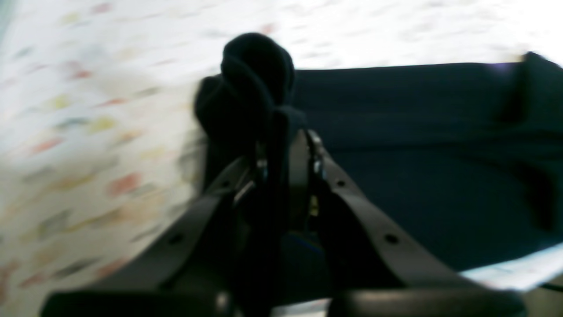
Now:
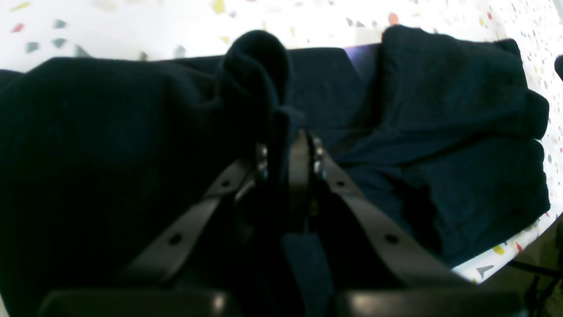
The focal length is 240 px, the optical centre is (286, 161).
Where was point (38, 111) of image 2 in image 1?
[323, 85]
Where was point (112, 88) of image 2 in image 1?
[358, 76]
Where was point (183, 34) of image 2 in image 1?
[382, 49]
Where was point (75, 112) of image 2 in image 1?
[340, 87]
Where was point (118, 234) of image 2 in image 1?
[360, 157]
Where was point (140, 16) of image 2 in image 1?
[360, 38]
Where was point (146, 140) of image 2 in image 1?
[374, 106]
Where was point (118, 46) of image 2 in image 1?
[348, 54]
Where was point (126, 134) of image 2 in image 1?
[364, 102]
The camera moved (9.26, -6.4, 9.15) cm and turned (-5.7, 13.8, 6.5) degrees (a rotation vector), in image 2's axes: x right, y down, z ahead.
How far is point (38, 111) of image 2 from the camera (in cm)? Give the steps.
In image 1: (323, 85)
Lens distortion: too large to triangulate
Depth by eye ≈ 11.2 cm
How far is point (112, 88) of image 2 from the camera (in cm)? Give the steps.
In image 1: (358, 76)
Lens distortion: small
Corrected for the turn = (358, 76) rotated by (5.7, -13.8, -6.5) degrees = (289, 47)
Disparity in x = 289 − 112 = 177 px
Pixels from centre = 289 − 286 = 3 px
Depth = (focal length × move right − pixels from centre × move ahead) ÷ disparity = (240 × 9.26 − 3 × 9.15) ÷ 177 = (2222.4 − 27.45) ÷ 177 = 2194.95 ÷ 177 = 12.4 cm
